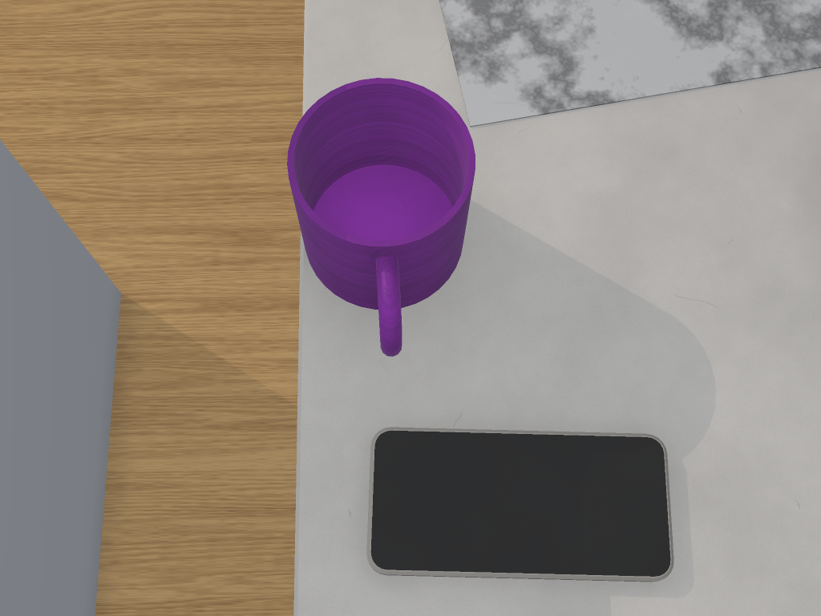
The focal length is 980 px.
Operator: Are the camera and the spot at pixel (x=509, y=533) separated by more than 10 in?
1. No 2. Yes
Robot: 2
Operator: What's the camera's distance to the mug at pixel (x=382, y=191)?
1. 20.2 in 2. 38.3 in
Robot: 1
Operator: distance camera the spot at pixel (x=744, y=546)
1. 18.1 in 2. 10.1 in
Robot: 1
